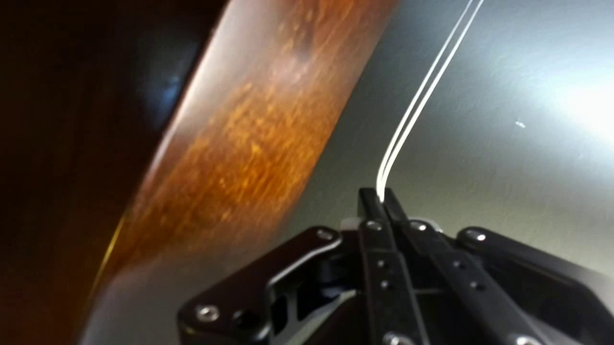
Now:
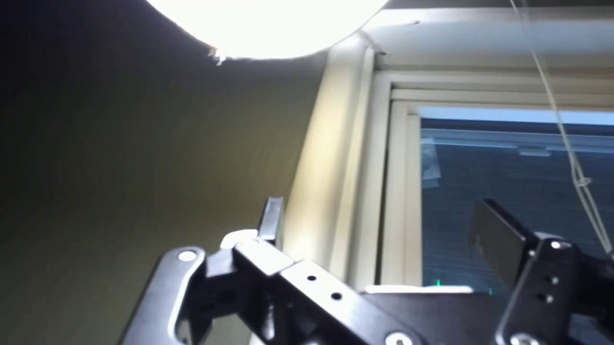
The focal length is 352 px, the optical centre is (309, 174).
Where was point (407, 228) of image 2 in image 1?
out of view
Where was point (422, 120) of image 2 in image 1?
out of view
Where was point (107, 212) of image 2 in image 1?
out of view
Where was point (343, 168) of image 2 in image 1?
out of view
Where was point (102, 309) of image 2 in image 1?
out of view
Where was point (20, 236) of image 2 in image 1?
out of view
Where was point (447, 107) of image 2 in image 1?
out of view
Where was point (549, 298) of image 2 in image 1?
on the gripper
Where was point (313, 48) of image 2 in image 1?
out of view
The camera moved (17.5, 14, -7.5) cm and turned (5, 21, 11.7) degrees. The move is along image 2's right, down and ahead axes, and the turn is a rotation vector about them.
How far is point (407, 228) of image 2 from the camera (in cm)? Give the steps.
Match in image 1: out of view, so can't triangulate
Estimated depth ≈ 31.7 cm
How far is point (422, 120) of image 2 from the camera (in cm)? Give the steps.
Match in image 1: out of view, so can't triangulate
Estimated depth ≈ 41.6 cm
